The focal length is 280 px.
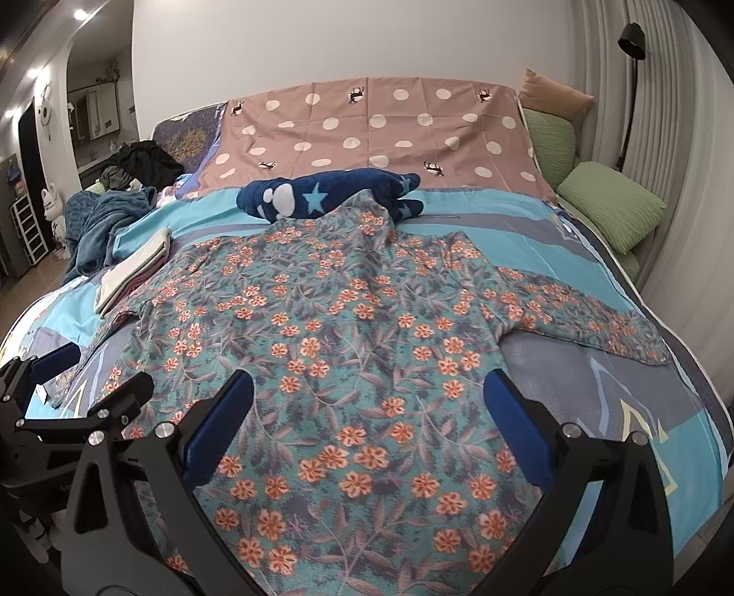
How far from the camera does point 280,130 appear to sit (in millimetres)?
1043

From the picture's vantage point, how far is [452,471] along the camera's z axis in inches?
6.10

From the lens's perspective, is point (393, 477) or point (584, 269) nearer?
point (393, 477)

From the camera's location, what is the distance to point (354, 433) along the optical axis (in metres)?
0.189

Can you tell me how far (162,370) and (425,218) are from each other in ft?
1.620

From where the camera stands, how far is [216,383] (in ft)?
0.715

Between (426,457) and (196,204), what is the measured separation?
0.947m

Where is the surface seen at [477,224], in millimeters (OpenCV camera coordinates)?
(208, -124, 494)

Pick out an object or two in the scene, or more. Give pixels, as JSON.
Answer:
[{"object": "bed cover", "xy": [619, 412]}]

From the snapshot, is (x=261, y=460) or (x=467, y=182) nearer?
(x=261, y=460)

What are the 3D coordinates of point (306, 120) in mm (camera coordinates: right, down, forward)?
(-266, -746, 1055)

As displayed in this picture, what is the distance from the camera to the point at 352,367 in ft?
0.777

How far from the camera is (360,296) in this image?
0.959 ft

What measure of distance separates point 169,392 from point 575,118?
1.773 meters

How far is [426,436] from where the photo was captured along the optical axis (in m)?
0.183

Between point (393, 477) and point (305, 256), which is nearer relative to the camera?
point (393, 477)

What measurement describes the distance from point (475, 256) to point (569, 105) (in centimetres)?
137.4

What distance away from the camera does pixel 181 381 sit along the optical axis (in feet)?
0.696
